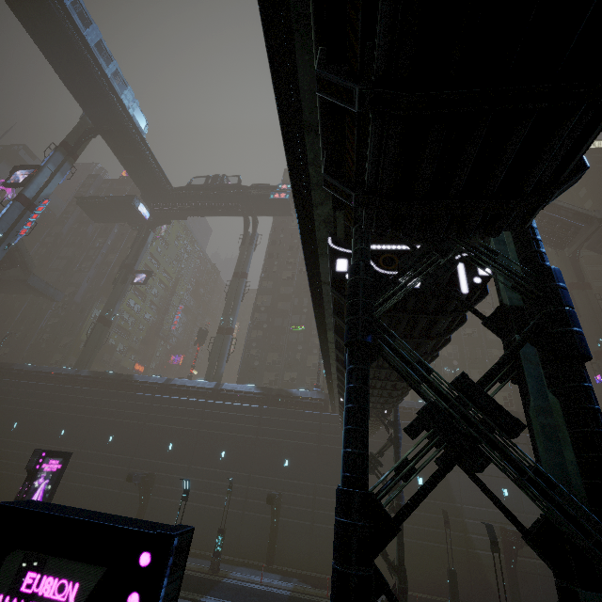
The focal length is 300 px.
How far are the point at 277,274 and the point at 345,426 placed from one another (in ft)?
156

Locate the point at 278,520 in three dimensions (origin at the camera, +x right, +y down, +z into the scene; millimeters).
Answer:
(-1858, 18459, 25297)

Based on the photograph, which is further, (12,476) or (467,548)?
(12,476)

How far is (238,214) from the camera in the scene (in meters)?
48.5

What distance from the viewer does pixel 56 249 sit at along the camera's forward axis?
6219 centimetres

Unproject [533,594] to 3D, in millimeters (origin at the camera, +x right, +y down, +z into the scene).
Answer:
(16701, 21088, 21594)

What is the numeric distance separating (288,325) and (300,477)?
2216cm

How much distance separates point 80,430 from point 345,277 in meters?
37.4

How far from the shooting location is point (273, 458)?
2802 cm

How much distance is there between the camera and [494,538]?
14.2 meters

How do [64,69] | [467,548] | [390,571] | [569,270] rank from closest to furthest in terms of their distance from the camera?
1. [390,571]
2. [467,548]
3. [64,69]
4. [569,270]

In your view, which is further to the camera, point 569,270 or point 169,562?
point 569,270

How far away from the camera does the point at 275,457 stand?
28.0 metres

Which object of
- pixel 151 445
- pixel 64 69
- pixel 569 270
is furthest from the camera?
pixel 569 270

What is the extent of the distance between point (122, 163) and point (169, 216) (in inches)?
388

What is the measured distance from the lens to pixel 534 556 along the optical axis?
883 inches

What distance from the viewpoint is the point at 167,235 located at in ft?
244

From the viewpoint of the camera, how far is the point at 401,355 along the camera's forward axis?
13.1 ft

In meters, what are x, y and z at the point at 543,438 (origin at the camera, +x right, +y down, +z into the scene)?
(3.19, 1.82, 3.97)

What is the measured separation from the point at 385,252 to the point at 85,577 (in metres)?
6.85

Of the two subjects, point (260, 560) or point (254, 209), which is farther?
point (254, 209)

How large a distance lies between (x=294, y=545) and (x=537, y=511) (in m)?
19.6

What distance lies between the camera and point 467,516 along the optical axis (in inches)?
947
